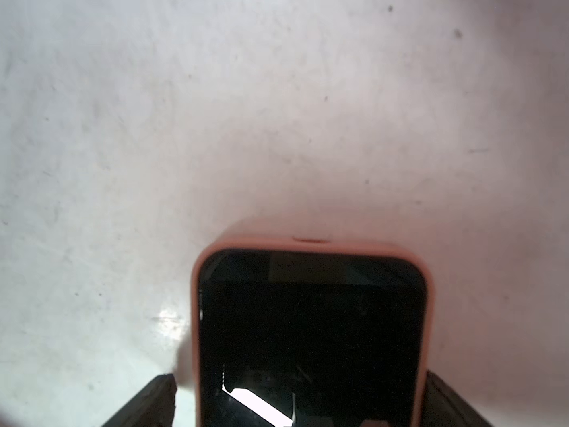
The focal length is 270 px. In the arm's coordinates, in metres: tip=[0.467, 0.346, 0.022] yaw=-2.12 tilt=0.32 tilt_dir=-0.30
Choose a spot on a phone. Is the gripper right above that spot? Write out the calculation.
Phone: pixel (310, 335)
Going straight down, the gripper lands at: (291, 394)
Offset right in the image ≈ 0.006 m
Offset up in the image ≈ 0.026 m
Image right, in the arm's axes = (cos(yaw), sin(yaw)) = (cos(-2.12), sin(-2.12)) = (-0.522, -0.853)
Image up, in the arm's axes = (-sin(yaw), cos(yaw)) = (0.853, -0.522)
Move = offset right × image right + offset up × image up = 0.006 × (-0.522, -0.853) + 0.026 × (0.853, -0.522) = (0.019, -0.019) m
New position = tip + move = (0.467, 0.346) + (0.019, -0.019) = (0.486, 0.327) m
Distance to move = √(0.019² + (-0.019)²) = 0.027 m
Lined up (within 0.02 m)? 0.027 ≥ 0.02, so no
